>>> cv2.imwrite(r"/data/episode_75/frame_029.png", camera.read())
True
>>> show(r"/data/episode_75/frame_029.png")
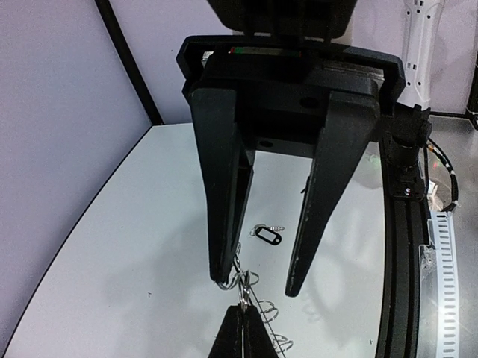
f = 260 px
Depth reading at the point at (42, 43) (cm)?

45.3

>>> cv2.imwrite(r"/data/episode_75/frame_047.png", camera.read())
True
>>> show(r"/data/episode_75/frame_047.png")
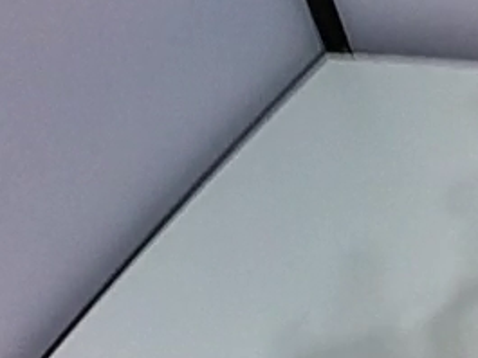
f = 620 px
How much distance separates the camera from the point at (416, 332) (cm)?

50.7

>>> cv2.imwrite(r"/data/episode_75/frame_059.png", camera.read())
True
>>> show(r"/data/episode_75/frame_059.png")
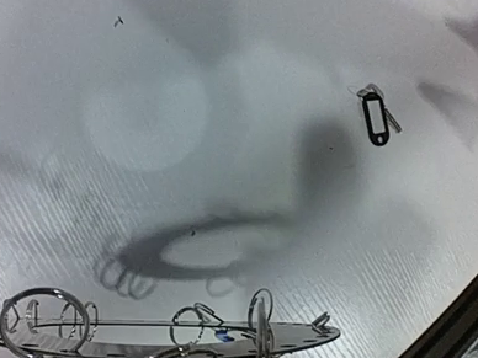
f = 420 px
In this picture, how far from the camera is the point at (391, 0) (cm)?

38.6

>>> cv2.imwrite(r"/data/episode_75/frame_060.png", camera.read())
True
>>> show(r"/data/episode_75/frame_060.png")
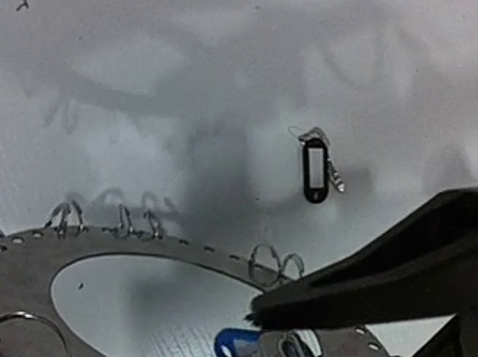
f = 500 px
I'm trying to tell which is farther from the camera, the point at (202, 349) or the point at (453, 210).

point at (202, 349)

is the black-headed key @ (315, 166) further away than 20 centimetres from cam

yep

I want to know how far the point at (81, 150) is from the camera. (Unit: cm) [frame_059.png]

28.5

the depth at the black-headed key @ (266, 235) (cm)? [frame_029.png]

43.0

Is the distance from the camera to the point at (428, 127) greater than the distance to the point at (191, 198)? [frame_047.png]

nope

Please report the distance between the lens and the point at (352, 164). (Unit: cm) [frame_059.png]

34.8

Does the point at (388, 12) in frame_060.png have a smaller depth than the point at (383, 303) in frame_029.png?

nope

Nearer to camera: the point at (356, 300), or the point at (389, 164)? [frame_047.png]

point at (356, 300)

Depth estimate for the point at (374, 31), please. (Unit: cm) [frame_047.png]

92.4

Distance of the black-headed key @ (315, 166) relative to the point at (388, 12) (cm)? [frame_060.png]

17.8

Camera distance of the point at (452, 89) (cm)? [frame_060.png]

47.5

